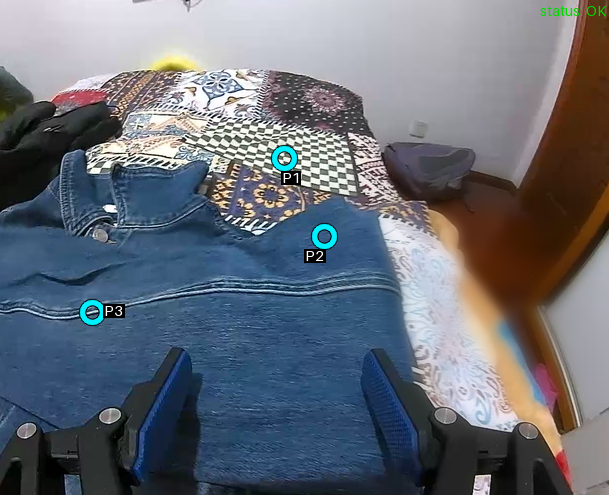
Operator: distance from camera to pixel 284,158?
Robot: 48.1 centimeters
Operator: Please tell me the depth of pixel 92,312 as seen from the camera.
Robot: 16.7 centimeters
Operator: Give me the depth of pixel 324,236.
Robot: 19.4 centimeters
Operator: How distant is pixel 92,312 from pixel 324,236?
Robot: 16.4 centimeters
